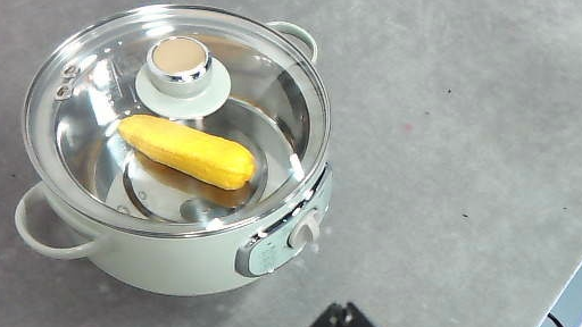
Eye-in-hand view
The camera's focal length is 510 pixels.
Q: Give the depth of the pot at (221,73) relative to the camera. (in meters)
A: Roughly 0.404 meters.
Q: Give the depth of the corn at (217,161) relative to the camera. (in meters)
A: Roughly 0.458 meters.
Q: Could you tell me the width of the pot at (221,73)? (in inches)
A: Best guess: 9.1 inches.
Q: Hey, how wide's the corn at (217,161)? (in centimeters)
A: The corn at (217,161): about 3.9 centimeters.
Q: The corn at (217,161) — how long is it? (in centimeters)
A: 12.8 centimeters.
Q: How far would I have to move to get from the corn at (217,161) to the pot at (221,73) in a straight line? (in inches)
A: 3.4 inches or so.
